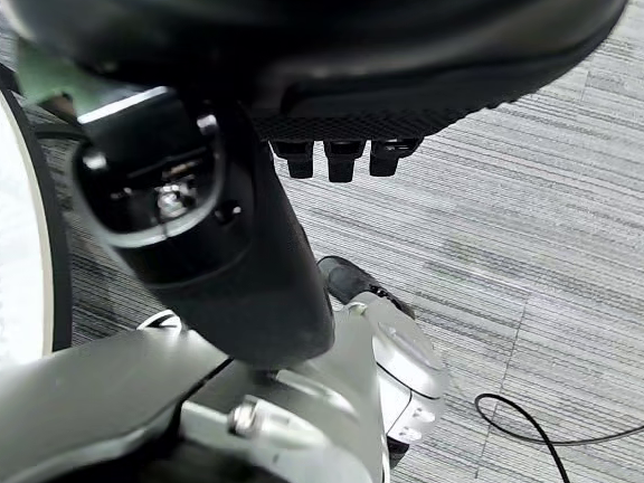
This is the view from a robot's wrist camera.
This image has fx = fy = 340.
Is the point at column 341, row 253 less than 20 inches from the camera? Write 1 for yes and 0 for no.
0

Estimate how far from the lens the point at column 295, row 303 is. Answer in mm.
77 millimetres

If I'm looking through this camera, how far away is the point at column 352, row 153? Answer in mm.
137 millimetres

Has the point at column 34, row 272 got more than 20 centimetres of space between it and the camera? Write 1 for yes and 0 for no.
1

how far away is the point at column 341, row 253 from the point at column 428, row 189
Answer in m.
0.22 metres

